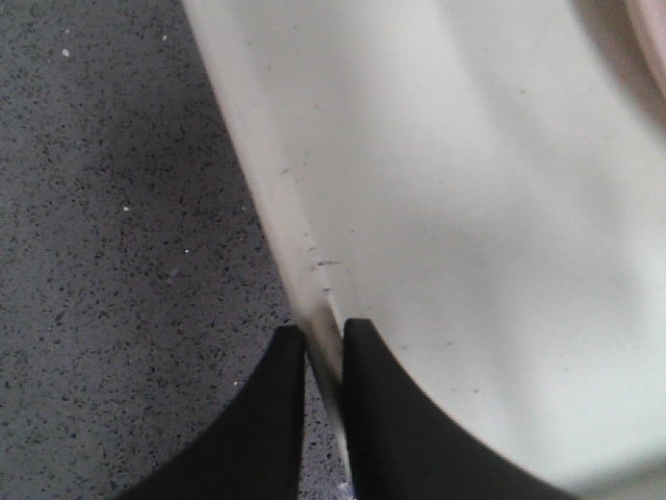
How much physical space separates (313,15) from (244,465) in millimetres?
131

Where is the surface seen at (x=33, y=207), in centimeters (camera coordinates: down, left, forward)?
(-1.0, 14.1, 25.3)

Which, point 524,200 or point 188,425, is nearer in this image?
point 524,200

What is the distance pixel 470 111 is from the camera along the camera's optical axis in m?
0.15

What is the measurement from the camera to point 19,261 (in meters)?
0.25

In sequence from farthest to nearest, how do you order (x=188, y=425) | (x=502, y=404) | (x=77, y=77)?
1. (x=77, y=77)
2. (x=188, y=425)
3. (x=502, y=404)

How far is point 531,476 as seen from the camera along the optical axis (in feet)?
0.20

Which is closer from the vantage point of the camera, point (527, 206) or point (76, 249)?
point (527, 206)

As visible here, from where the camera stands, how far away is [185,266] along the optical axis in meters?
0.25

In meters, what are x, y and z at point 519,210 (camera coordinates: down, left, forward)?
(-0.005, -0.058, 0.149)

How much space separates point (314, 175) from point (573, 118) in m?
0.08

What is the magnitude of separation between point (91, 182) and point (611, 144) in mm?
224

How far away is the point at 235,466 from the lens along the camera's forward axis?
0.06 metres

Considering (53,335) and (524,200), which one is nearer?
(524,200)

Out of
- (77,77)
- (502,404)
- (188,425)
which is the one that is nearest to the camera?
(502,404)

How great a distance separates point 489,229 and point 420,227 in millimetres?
20

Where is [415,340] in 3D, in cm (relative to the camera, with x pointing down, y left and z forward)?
(3.1, -2.6, 14.2)

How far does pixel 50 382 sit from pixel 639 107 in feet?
0.86

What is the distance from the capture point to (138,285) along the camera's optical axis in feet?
0.81

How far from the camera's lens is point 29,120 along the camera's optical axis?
0.26 metres

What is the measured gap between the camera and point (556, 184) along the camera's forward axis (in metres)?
0.15

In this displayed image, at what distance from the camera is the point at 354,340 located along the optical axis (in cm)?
10.4
